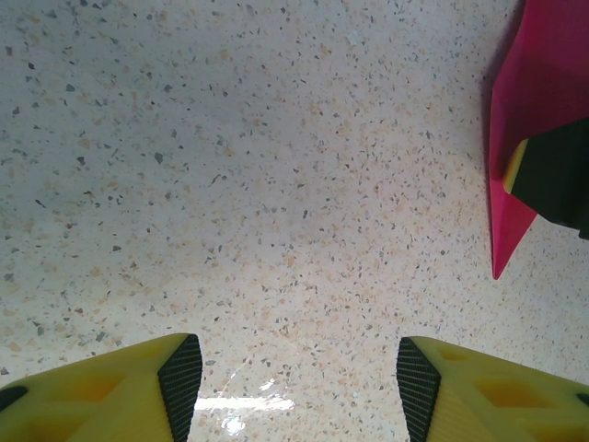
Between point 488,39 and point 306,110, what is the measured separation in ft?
0.506

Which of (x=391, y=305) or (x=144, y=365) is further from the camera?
(x=391, y=305)

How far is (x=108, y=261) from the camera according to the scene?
14.0 cm

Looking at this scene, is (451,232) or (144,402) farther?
(451,232)

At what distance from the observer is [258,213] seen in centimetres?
16.8

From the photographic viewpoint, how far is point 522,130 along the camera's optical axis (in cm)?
24.7

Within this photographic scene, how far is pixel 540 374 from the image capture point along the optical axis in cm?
6.8

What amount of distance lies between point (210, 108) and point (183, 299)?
84 millimetres

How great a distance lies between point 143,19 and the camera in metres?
0.141

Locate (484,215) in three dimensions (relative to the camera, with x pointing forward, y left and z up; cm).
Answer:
(24.7, -13.2, 0.3)

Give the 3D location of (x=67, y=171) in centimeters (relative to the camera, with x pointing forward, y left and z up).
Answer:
(13.2, 8.4, 1.8)

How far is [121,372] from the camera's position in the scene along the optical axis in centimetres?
6.9

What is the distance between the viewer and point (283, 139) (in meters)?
0.173

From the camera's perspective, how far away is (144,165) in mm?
144

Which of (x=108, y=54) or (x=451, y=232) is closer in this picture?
(x=108, y=54)

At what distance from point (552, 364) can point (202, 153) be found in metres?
0.331

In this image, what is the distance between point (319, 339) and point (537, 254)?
8.04 inches

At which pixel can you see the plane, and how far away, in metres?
(525, 92), 0.248 metres
